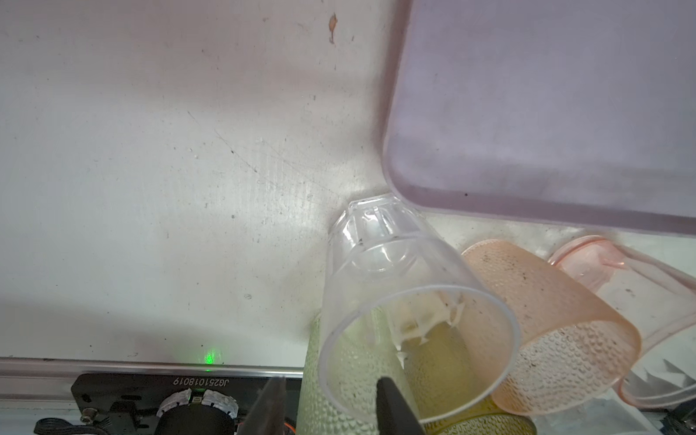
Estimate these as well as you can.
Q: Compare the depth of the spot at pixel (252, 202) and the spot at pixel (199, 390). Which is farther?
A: the spot at pixel (199, 390)
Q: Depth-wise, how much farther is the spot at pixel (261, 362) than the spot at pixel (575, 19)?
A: approx. 8.9 cm
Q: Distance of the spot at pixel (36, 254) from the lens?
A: approx. 17.4 cm
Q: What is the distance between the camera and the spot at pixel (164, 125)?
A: approx. 15.1 cm
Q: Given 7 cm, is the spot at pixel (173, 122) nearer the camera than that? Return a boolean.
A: false
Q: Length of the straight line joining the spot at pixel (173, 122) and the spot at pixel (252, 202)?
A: approx. 5.7 cm
